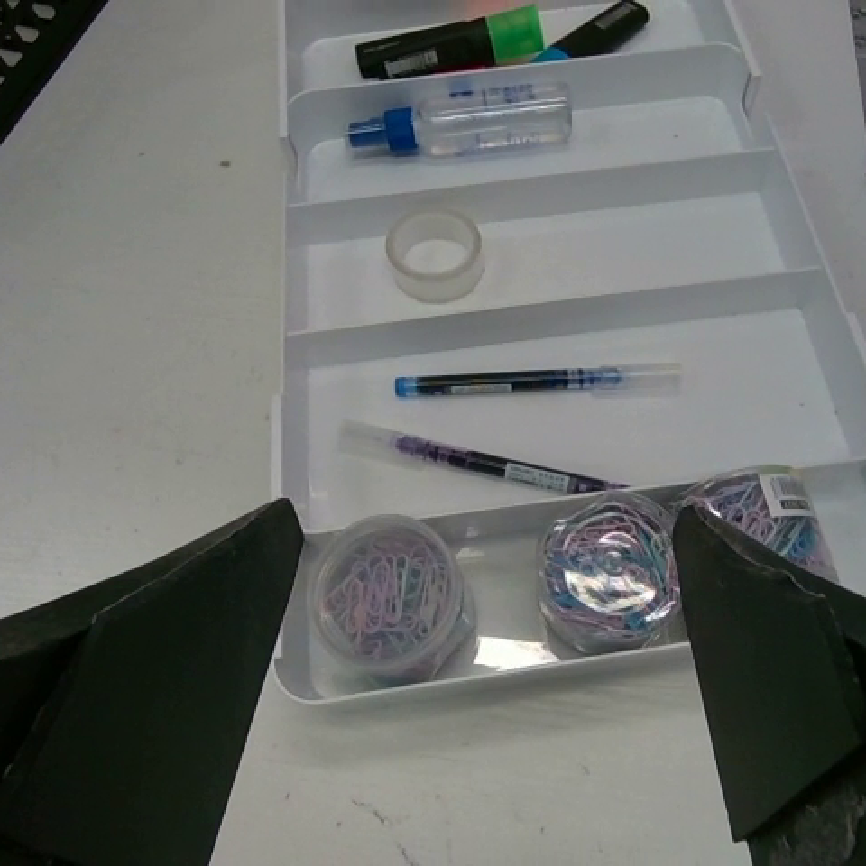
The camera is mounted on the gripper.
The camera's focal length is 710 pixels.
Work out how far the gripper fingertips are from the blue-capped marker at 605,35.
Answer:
407 mm
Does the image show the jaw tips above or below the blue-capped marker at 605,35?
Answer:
below
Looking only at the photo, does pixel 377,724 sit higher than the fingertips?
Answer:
no
